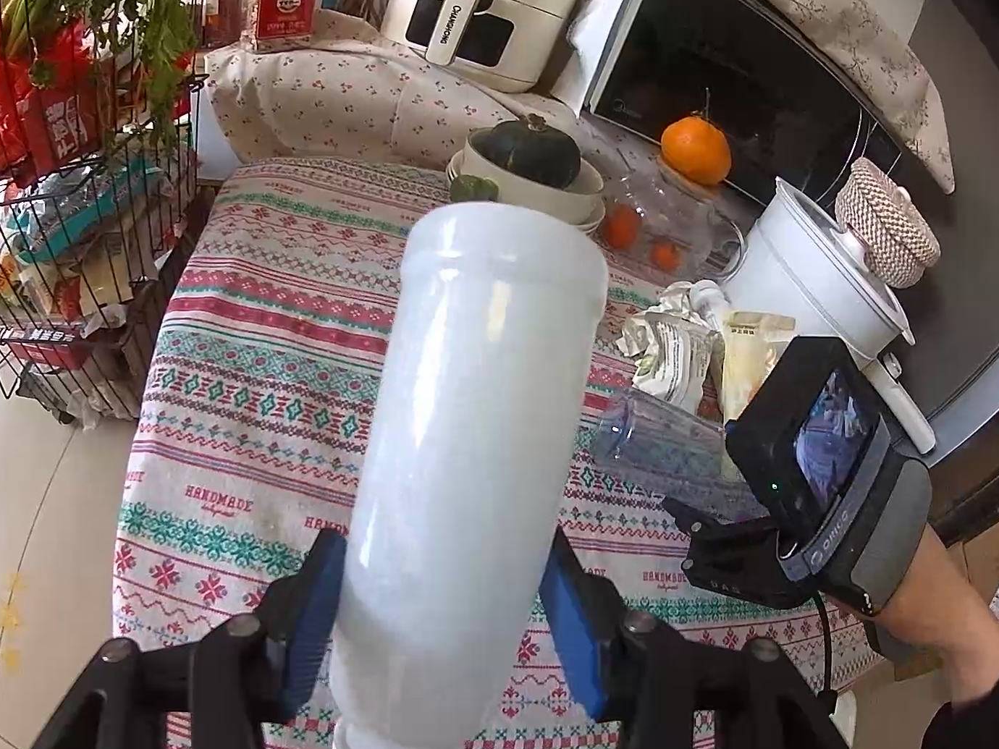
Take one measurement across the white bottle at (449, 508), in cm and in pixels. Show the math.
Physical span ~ 4.8 cm
Edges: (359, 489), (553, 531)
Span in the image = sqrt((553 - 359)**2 + (531 - 489)**2) = 198 px
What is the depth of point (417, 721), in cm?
9.5
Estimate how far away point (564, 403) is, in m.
0.100
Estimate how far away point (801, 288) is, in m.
0.325
